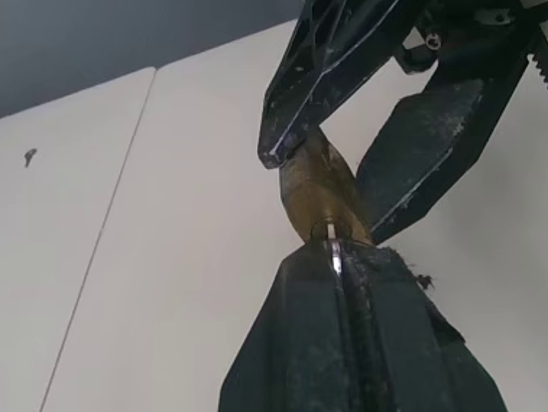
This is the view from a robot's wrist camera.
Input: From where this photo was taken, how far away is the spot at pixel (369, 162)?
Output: 130mm.
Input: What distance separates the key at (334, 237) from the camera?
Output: 97mm.
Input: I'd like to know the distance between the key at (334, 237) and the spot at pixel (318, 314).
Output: 27mm.
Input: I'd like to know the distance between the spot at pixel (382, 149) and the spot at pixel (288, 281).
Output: 62mm.
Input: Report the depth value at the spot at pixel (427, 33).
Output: 147mm.
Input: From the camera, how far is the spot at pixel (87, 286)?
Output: 361mm.
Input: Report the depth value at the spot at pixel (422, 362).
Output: 64mm.
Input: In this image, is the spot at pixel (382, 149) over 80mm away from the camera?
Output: Yes.
